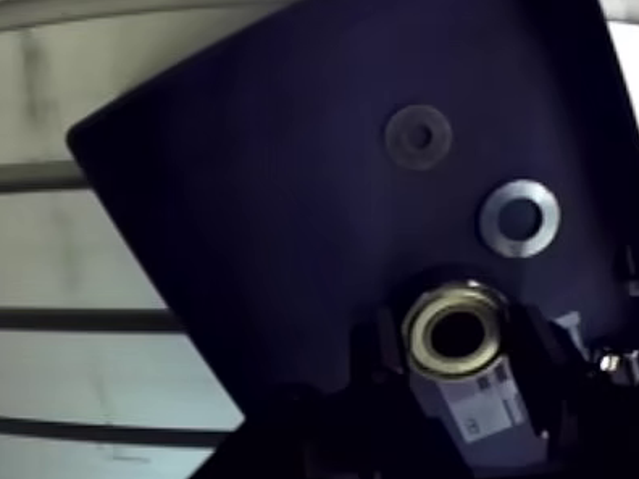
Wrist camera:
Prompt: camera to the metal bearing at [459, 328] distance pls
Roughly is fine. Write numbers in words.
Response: Seven inches.

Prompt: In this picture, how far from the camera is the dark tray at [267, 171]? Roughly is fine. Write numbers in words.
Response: Seven inches.

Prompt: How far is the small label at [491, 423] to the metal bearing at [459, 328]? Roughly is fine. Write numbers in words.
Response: Two inches.

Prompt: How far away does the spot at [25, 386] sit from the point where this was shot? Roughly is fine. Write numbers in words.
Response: Eight inches.

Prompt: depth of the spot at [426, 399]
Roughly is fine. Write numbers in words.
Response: Eight inches.

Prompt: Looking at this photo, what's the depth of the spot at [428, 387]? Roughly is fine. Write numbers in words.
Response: Eight inches.

